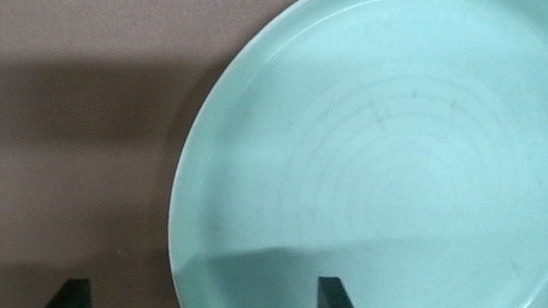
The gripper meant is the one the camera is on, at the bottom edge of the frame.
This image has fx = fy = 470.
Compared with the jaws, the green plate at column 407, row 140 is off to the right.
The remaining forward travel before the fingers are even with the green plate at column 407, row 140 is 17 millimeters.
